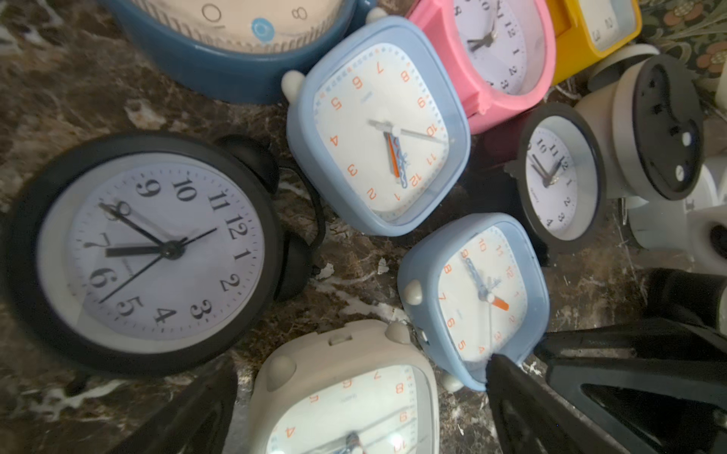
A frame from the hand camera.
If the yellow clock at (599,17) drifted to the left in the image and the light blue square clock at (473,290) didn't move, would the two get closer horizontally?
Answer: yes
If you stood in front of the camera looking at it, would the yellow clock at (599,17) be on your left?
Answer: yes
